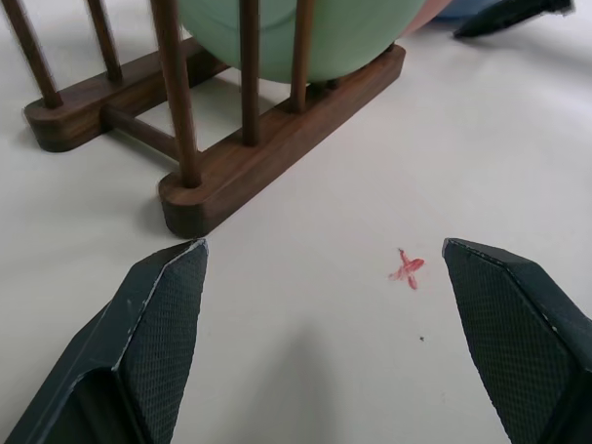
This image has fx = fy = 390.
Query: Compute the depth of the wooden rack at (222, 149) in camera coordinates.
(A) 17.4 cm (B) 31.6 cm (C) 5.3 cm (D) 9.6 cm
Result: (A)
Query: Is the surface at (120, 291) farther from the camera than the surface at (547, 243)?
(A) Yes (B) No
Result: (B)
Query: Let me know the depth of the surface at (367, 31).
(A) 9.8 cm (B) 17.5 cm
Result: (B)
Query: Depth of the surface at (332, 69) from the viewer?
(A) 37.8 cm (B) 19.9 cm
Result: (B)
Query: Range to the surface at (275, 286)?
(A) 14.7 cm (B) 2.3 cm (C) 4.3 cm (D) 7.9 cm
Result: (A)
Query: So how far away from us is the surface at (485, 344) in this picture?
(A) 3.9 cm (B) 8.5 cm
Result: (B)
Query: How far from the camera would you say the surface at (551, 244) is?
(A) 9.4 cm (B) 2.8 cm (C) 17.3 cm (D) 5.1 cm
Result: (C)
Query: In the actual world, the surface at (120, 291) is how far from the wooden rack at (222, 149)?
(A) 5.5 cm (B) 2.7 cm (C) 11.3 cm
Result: (C)
